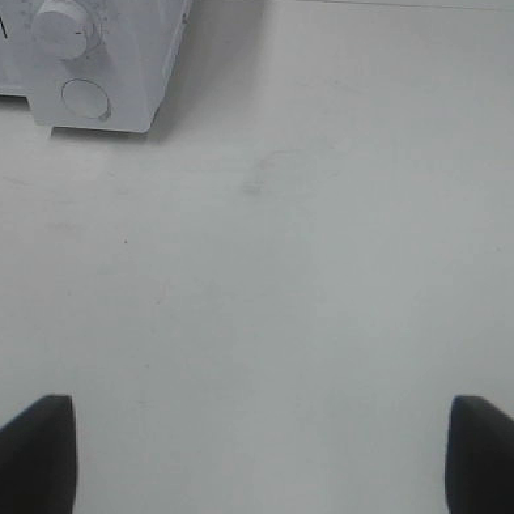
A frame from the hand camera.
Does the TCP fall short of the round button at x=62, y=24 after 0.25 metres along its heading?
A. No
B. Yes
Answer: B
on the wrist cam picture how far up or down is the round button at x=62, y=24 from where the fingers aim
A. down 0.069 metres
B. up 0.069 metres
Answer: B
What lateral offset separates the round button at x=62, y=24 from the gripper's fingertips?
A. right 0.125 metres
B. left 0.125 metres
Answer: B
